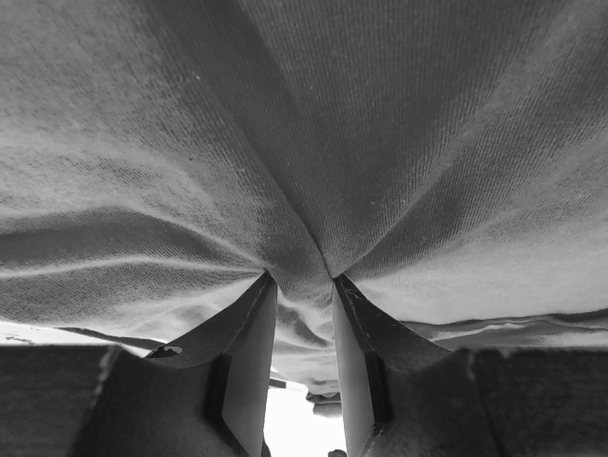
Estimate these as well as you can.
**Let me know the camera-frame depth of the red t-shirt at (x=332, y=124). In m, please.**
0.08m

